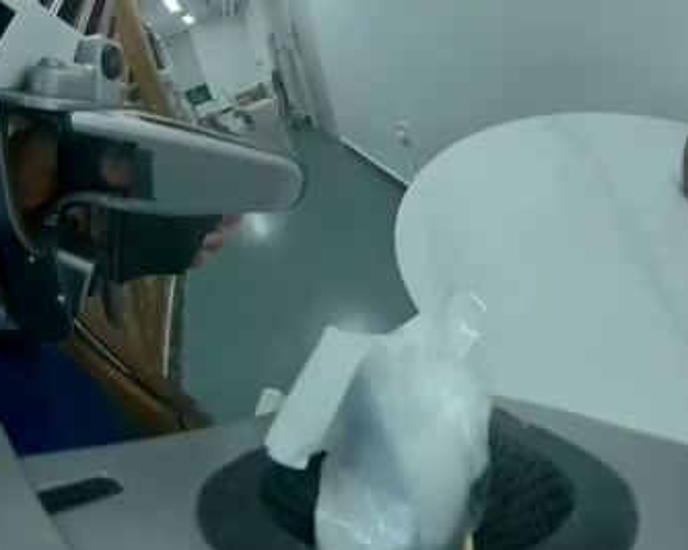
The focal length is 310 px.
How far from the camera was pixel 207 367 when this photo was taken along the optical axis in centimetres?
122.4

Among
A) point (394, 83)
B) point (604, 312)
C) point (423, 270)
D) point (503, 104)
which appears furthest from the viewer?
point (394, 83)

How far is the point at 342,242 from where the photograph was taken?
1548mm

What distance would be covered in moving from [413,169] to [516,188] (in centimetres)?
130.6

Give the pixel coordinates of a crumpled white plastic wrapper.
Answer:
(398, 443)

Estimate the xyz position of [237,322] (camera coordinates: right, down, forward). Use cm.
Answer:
(-45.6, 20.4, 135.5)

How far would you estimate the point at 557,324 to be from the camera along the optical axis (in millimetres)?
157

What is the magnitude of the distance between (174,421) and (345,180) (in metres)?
1.663

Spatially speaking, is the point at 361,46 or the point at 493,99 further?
the point at 361,46

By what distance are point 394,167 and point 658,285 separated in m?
1.666

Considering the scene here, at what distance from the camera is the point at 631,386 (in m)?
0.114

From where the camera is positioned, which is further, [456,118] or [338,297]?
[338,297]

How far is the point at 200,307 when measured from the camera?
148.2 cm

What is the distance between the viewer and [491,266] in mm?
207

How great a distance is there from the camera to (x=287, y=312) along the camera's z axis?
1321 millimetres

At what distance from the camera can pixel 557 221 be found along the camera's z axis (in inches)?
8.53

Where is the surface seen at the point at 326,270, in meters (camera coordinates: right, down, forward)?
(-0.080, -0.018, 1.434)

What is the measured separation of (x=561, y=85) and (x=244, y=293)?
1.448m
